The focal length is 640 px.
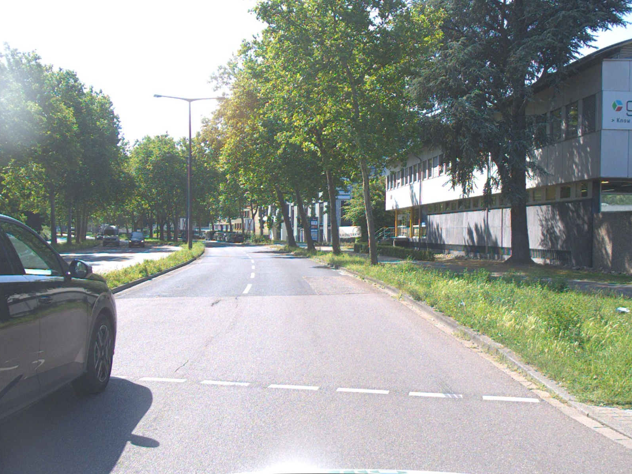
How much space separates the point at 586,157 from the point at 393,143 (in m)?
9.50

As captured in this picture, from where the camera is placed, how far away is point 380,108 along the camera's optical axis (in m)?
26.5

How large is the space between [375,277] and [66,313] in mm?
14942

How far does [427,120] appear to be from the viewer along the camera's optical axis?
1053 inches

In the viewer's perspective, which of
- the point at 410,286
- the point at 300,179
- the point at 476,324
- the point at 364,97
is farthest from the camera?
the point at 300,179

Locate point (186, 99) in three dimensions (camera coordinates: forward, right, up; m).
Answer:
(47.72, -9.66, 9.81)

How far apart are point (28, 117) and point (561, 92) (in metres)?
29.0

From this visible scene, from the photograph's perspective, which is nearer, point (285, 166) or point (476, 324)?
point (476, 324)

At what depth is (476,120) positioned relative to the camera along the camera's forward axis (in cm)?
2478

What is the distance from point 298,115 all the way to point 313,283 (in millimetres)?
10020

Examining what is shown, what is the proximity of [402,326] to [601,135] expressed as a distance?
65.9 ft

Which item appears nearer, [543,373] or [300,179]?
[543,373]

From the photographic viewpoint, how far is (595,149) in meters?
26.8

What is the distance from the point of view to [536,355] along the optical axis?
23.3 ft

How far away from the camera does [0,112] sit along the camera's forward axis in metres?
34.9

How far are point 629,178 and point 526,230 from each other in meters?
4.74

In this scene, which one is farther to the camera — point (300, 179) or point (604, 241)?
point (300, 179)

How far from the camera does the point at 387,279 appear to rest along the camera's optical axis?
17.6 metres

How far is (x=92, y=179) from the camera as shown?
212 feet

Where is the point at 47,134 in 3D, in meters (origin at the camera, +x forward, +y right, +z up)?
(47.26, -19.84, 7.23)

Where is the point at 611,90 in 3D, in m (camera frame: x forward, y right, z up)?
(26.37, 12.28, 5.80)

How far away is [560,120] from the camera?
2576cm

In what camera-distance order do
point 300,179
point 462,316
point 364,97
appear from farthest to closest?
point 300,179
point 364,97
point 462,316
